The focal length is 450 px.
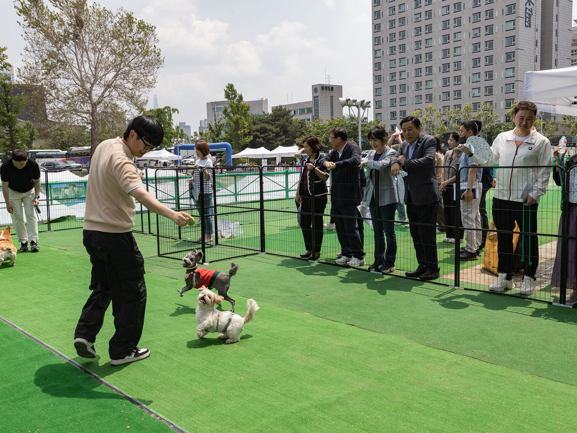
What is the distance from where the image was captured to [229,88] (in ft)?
161

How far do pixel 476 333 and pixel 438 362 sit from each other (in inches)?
31.6

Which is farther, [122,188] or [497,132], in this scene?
[497,132]

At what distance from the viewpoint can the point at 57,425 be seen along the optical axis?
2.62m

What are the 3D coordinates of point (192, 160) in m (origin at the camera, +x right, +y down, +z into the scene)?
(-7.49, -4.35, 34.82)

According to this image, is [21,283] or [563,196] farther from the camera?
[21,283]

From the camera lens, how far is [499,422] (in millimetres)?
2557

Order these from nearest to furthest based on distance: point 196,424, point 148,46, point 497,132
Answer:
point 196,424
point 148,46
point 497,132

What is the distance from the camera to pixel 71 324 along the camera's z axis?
4444 millimetres

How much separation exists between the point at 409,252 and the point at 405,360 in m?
4.20

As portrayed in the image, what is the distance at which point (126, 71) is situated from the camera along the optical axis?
29772 mm

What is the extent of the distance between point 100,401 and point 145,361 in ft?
2.12

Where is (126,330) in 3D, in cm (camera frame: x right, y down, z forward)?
(-122, 86, 338)

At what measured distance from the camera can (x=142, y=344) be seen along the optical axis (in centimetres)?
390

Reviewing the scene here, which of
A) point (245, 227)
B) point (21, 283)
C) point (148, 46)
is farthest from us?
point (148, 46)

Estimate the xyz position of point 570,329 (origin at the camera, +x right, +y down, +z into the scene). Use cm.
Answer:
(254, 102, 400)

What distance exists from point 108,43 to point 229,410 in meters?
31.2

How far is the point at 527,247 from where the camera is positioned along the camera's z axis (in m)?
5.28

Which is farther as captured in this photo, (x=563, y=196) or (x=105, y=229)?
(x=563, y=196)

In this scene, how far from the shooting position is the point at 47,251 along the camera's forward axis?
8.40 meters

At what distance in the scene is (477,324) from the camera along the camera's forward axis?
13.8 feet

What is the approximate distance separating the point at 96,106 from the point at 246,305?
28765 mm

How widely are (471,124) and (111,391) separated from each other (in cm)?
621
